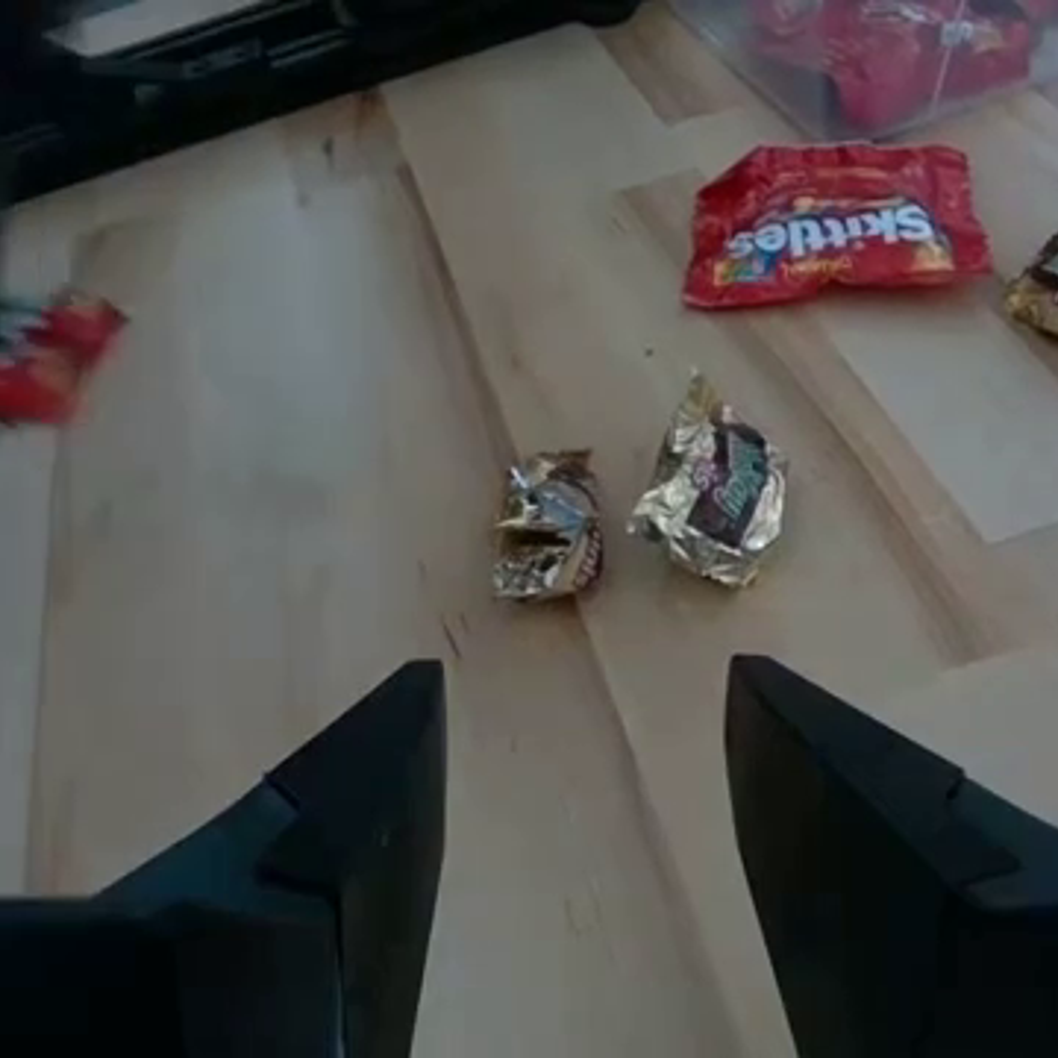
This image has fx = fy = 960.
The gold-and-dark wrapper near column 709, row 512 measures 0.03 metres across.
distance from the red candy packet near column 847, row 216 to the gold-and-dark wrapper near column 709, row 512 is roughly 0.12 metres
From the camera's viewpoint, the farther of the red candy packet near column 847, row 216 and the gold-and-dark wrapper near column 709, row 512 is the red candy packet.
